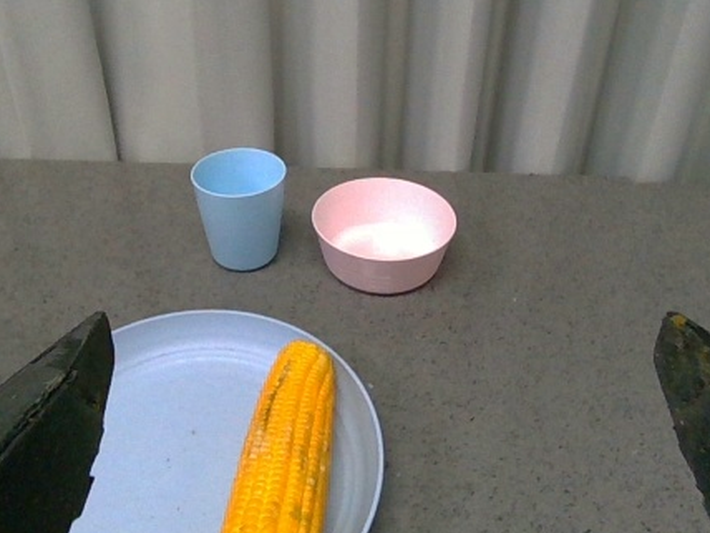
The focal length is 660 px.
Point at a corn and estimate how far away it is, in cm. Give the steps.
Position in the image: (281, 455)
Endpoints: (243, 453), (330, 464)
Span in the image = √((330 − 243)² + (464 − 453)²) = 88 px
Actual span ≈ 4.8 cm
Depth = focal length × actual span / span in the image = 660 × 4.8 / 88 = 36.0 cm
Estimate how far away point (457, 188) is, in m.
0.679
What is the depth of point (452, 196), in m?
0.666
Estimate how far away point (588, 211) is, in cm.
64.0
